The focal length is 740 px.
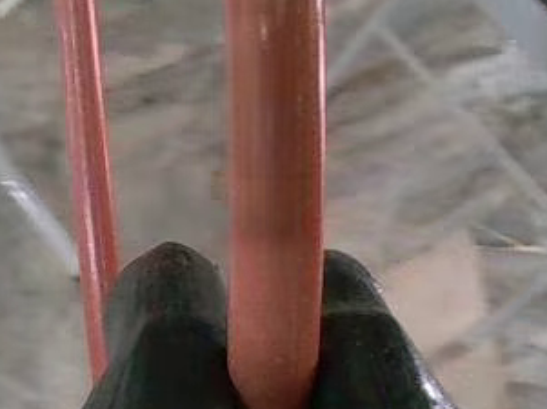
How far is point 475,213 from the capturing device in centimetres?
106.9

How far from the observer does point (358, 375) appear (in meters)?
0.064

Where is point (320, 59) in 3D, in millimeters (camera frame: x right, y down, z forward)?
(4, -12, 62)

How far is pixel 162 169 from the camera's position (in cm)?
101.5

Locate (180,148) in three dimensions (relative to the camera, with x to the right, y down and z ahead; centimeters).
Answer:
(-13.3, -7.8, 104.5)

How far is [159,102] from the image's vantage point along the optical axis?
1.091 metres

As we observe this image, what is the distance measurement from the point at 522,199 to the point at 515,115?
0.170 metres

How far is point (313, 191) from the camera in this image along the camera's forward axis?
6.2 cm

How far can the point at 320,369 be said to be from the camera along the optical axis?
0.217ft

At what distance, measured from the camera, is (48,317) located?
86.2 cm

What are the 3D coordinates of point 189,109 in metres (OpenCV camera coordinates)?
(-0.125, -0.137, 1.092)

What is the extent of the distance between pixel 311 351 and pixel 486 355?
3.027ft

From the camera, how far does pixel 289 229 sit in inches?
2.41

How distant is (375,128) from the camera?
1132 millimetres
